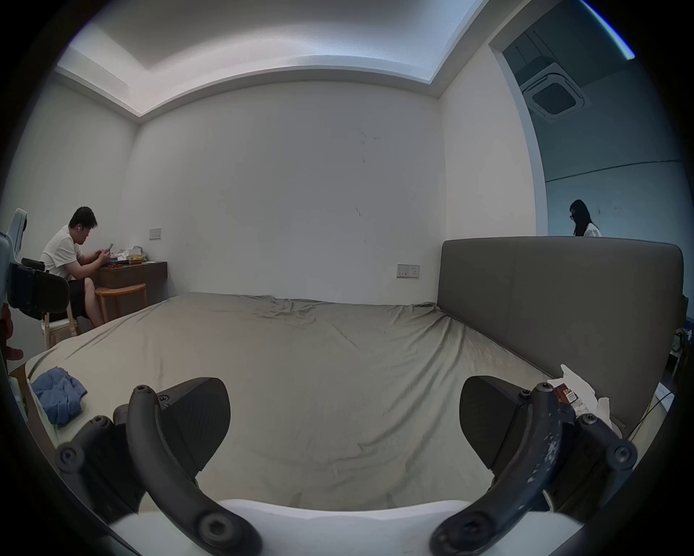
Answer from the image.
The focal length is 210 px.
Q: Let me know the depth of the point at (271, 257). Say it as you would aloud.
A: one hundred forty centimetres
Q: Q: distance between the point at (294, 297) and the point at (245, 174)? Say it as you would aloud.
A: one hundred one centimetres
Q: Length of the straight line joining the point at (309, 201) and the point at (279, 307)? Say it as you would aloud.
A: seventy-five centimetres
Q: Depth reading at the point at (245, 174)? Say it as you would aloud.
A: one hundred thirty centimetres
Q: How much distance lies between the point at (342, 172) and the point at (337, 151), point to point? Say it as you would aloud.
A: eighteen centimetres
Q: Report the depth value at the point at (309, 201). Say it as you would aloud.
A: one hundred thirty-six centimetres
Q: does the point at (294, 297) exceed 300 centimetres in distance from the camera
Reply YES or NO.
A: NO
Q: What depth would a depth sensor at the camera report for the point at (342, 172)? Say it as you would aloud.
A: one hundred thirty-five centimetres
